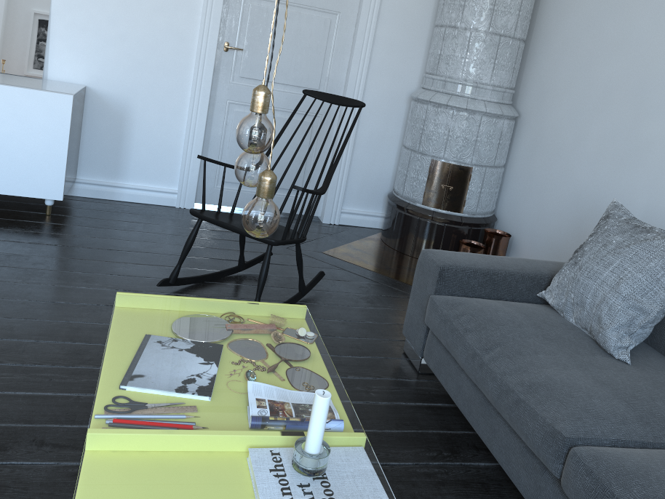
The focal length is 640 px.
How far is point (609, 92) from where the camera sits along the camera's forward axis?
3.37 meters

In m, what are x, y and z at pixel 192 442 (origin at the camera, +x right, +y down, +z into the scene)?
(-2.12, 2.89, 10.11)

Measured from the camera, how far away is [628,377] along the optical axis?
6.91 feet

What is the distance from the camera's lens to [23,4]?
12.3ft

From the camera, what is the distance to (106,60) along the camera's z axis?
397 centimetres

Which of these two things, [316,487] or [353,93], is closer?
[353,93]

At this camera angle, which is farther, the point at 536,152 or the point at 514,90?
the point at 514,90

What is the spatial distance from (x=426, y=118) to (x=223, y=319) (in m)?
6.96

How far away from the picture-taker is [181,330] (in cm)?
994

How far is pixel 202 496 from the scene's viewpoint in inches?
397

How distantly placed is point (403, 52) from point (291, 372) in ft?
24.6

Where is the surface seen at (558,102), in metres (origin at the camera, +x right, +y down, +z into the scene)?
(1.37, -0.89, 3.80)

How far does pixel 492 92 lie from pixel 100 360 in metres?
2.82

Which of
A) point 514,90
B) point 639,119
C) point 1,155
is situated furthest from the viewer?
point 514,90

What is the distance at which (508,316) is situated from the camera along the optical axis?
7.93 ft

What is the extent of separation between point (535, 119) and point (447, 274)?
1.90m

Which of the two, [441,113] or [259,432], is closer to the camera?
[441,113]

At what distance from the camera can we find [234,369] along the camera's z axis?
10508 millimetres

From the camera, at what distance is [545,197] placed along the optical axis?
3876 millimetres

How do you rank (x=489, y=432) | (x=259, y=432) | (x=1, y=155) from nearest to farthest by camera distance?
(x=489, y=432), (x=1, y=155), (x=259, y=432)

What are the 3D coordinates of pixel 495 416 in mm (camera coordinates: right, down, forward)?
(516, 525, 2109)

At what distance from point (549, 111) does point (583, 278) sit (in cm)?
180

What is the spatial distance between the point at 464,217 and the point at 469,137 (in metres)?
0.53
